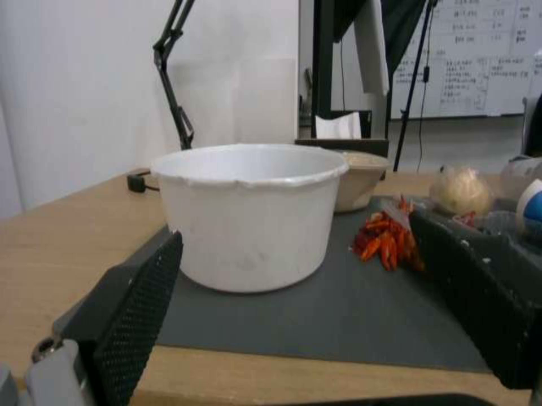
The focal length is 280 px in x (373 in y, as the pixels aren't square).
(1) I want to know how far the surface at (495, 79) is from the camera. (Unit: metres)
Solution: The depth is 2.152 m.
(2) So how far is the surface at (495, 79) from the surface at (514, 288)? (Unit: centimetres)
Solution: Around 282.8 cm, point to point.
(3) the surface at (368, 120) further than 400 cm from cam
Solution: Nope.
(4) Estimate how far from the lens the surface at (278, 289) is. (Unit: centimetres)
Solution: Somewhere near 28.1 cm.
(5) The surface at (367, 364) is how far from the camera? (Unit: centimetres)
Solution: Its depth is about 20.0 cm.
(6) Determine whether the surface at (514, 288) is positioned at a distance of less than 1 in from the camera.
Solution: Nope.
